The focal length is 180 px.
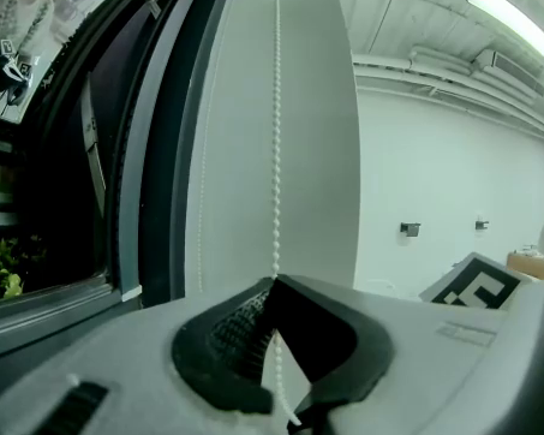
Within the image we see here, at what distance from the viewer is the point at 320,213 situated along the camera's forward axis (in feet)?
0.710

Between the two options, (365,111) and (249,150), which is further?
(365,111)

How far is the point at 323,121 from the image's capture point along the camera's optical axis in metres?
0.208

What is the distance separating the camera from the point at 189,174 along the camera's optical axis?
230 mm

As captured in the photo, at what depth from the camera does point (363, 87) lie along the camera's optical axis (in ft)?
4.642

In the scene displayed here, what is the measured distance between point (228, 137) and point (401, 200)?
1.871m

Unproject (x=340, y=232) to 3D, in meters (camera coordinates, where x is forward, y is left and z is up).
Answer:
(0.214, -0.083, -0.019)

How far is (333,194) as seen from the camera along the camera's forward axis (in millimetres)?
212

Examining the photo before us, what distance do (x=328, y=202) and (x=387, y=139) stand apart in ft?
6.064

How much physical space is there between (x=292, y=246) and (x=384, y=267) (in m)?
1.802

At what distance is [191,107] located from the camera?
20.8 centimetres

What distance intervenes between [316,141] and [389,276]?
1.898m

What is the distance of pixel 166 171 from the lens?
0.202m

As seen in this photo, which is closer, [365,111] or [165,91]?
[165,91]

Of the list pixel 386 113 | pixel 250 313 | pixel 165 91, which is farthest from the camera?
pixel 386 113

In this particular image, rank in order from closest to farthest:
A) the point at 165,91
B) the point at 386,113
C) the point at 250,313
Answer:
the point at 250,313 → the point at 165,91 → the point at 386,113

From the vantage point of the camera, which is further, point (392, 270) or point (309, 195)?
point (392, 270)

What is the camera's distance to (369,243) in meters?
1.614

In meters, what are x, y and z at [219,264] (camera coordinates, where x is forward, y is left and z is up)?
(0.239, 0.071, -0.065)

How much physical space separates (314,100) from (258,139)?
93 millimetres

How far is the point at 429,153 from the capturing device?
147.0 centimetres

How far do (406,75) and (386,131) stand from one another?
0.587 m

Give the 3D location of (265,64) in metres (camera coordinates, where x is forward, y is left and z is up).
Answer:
(0.213, 0.008, 0.228)
